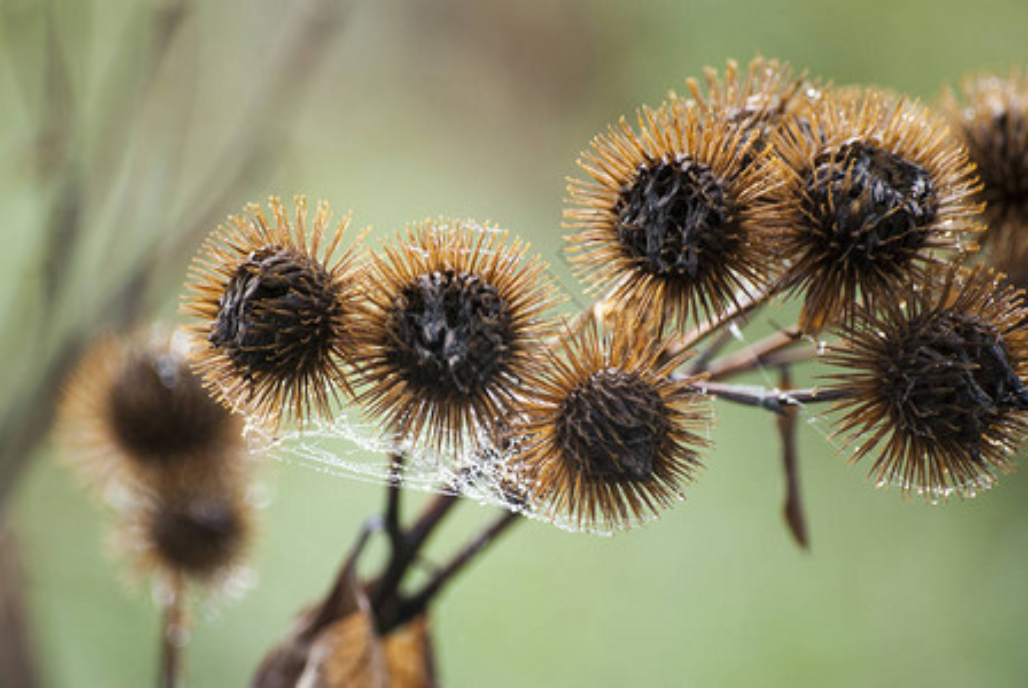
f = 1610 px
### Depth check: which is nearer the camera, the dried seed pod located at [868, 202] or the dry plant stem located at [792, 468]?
The closer one is the dried seed pod.

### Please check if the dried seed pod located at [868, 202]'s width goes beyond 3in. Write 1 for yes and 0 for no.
0

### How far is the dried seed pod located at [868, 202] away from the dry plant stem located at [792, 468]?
About 4.4cm.

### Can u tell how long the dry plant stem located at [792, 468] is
I'd put the dry plant stem located at [792, 468] at 2.4cm.

